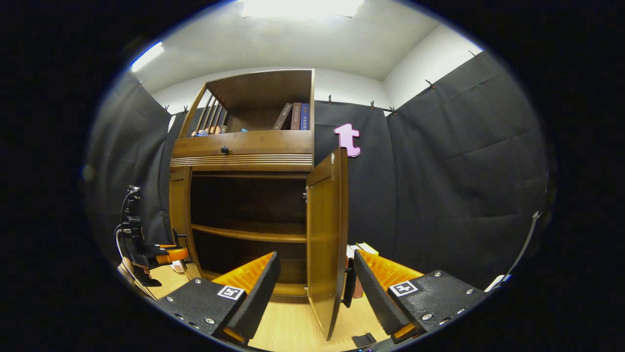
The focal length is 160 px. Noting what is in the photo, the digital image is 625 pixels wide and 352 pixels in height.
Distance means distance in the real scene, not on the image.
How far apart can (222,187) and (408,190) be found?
3.936 feet

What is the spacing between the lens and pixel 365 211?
955mm

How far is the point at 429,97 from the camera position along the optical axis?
694mm

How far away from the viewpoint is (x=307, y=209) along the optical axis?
1.417 ft

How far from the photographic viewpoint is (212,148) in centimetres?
43.5

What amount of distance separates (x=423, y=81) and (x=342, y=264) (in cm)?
206.1

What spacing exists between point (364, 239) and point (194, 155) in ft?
3.463

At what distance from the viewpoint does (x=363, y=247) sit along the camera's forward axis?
56.4 cm

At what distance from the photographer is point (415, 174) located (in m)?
0.881

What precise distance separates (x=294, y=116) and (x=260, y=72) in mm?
328

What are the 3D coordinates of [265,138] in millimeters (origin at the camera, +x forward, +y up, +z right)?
(457, 148, -152)

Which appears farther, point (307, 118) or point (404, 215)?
point (404, 215)

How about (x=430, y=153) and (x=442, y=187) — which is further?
(x=430, y=153)

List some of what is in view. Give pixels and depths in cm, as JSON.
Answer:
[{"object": "small drawer knob", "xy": [224, 149], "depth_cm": 42.4}, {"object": "wooden shoe cabinet", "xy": [244, 152], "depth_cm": 44.2}]

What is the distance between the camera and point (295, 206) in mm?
827

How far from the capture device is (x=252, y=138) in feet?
1.490

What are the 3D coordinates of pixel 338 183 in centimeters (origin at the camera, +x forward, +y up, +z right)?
(18.5, -0.5, 3.0)

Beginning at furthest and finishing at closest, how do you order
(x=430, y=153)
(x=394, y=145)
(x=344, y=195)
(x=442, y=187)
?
1. (x=394, y=145)
2. (x=430, y=153)
3. (x=442, y=187)
4. (x=344, y=195)
